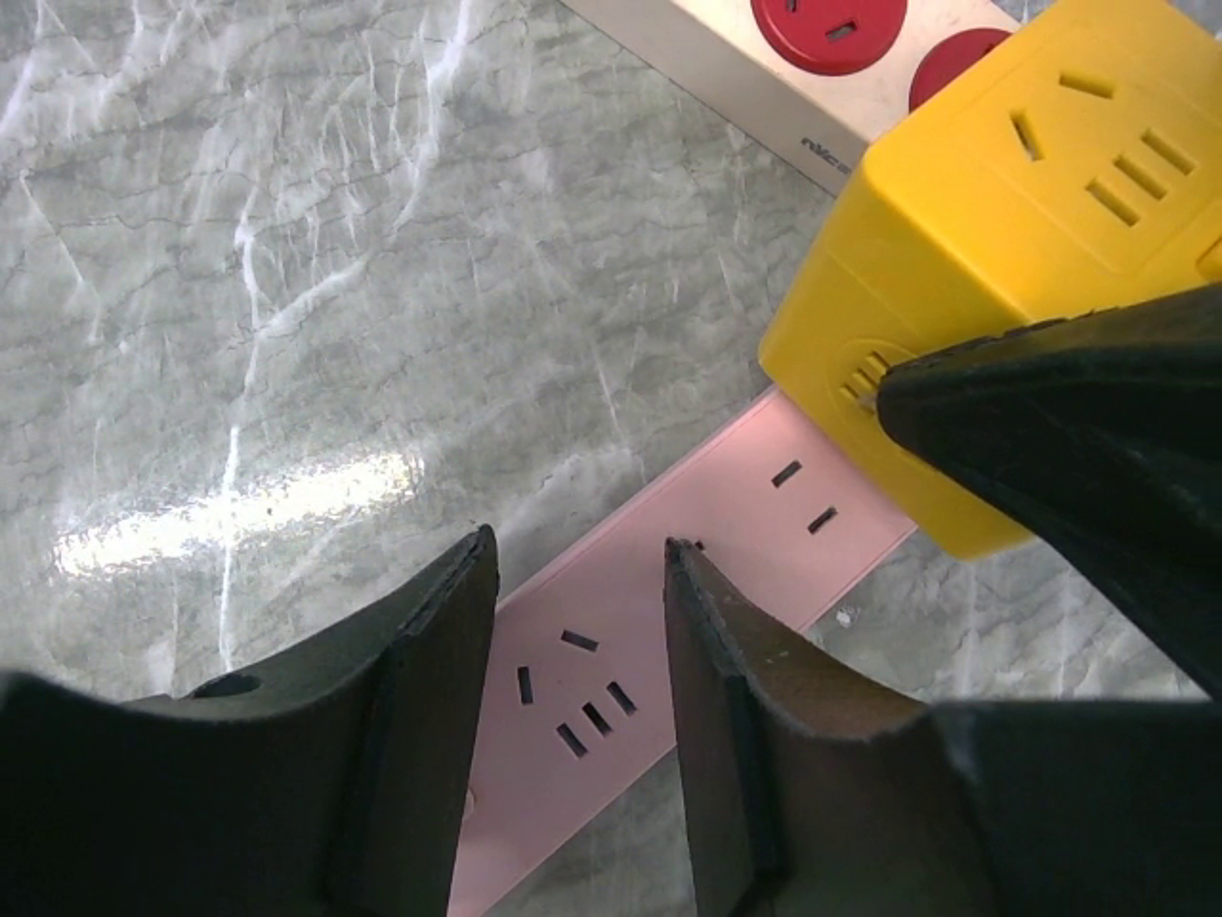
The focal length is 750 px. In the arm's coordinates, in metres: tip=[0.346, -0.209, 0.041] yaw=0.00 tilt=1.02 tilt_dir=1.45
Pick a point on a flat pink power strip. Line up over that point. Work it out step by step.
Flat pink power strip: at (611, 669)
Going straight down, the gripper lands at: (575, 552)
Gap right in the picture ≈ 0.007 m
Gap up in the picture ≈ -0.024 m
Picture right, in the arm's axes = (cos(yaw), sin(yaw)) = (cos(0.00), sin(0.00)) = (1.000, 0.000)
Picture up, in the arm's axes = (-sin(yaw), cos(yaw)) = (0.000, 1.000)
Move = gap right × picture right + gap up × picture up = 0.007 × (1.000, 0.000) + (-0.024) × (0.000, 1.000) = (0.007, -0.024) m
Goal = tip + move = (0.346, -0.209) + (0.007, -0.024) = (0.353, -0.233) m
Length of the move = √(0.007² + (-0.024)²) = 0.025 m
Lined up before the move (within 0.02 m)? 0.025 ≥ 0.02, so no
